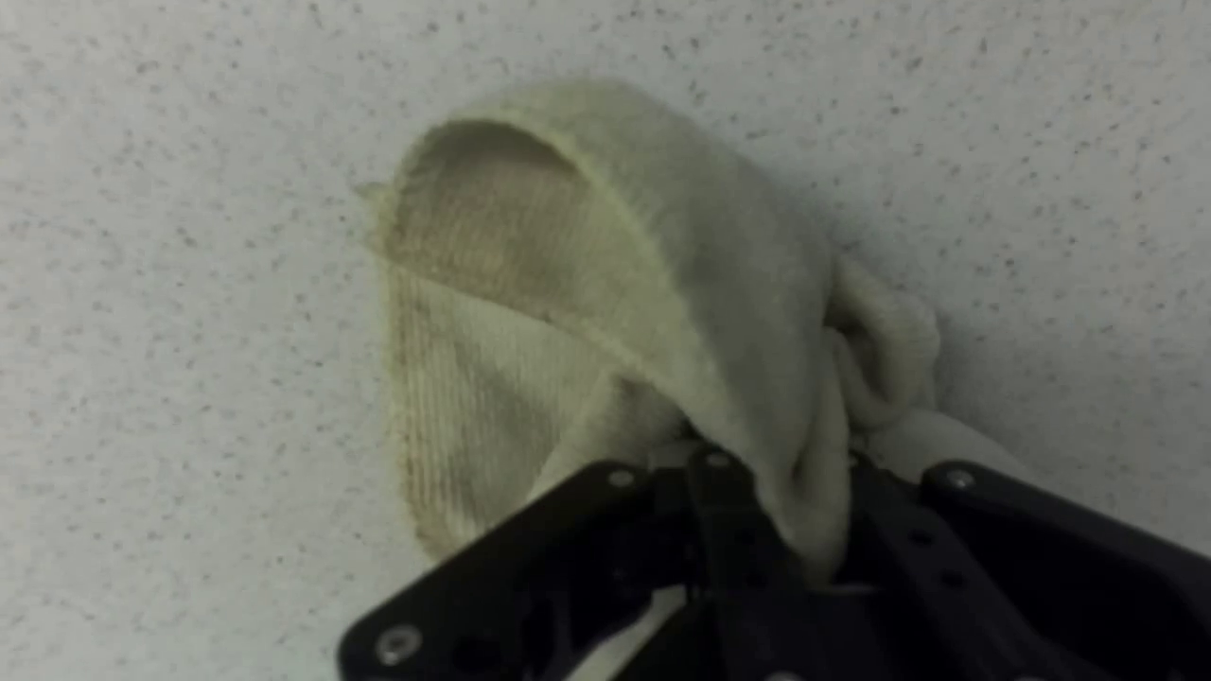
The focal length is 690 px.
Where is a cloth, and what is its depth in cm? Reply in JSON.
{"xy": [632, 310], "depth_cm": 14.5}
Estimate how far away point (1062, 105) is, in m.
0.16
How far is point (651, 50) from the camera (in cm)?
15.0
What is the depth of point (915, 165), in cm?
15.9
